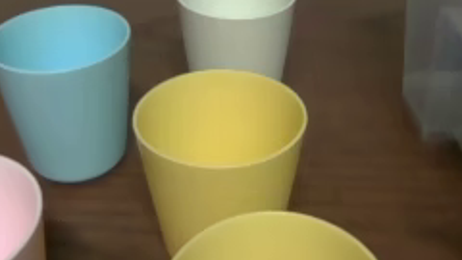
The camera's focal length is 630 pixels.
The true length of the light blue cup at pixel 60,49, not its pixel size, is 10 centimetres.
